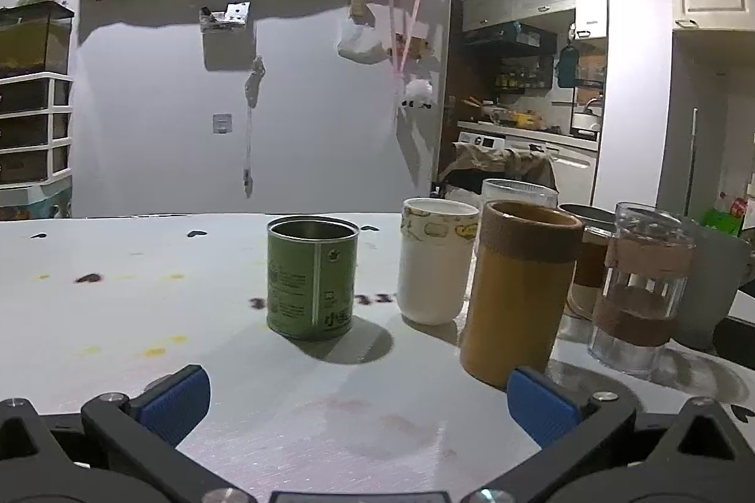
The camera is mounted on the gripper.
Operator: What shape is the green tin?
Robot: A cylinder.
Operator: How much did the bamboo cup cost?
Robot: I can't tell its price from the photo.
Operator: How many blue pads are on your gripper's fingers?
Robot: Two blue pads.
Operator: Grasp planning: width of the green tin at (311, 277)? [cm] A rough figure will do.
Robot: approximately 7 cm
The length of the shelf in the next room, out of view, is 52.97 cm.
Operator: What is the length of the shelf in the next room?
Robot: 52.97 cm.
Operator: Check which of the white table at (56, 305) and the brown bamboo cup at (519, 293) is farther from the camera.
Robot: the white table
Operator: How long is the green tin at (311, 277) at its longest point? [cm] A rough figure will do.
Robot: approximately 10 cm
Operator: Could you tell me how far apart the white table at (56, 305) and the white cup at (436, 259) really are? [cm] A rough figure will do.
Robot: approximately 35 cm
